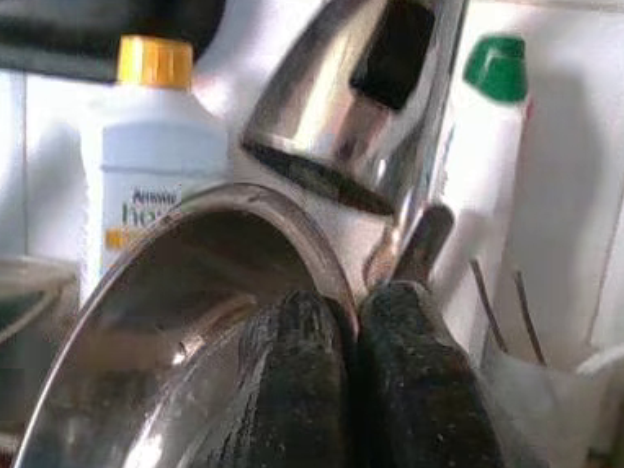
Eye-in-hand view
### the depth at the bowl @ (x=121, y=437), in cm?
19.5 cm, roughly.

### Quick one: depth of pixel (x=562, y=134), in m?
Around 0.404 m.

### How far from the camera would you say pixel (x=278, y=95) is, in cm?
18.8 cm, roughly.

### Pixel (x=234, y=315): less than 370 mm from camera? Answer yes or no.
Yes

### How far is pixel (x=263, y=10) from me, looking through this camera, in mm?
About 410 mm.

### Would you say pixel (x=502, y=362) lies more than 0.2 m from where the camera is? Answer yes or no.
Yes

